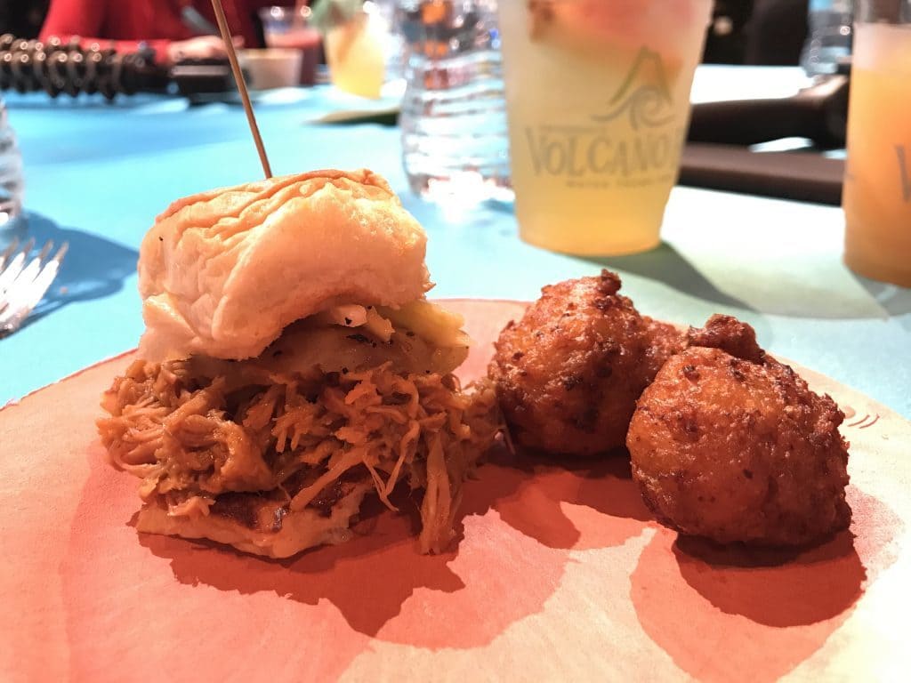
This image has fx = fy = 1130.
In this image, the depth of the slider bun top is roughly twenty-four centimetres.
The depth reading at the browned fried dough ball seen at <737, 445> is twenty-three centimetres.
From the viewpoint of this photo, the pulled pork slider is twenty-five centimetres away.
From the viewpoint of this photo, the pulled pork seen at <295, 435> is twenty-five centimetres away.
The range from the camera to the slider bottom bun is twenty-four centimetres.
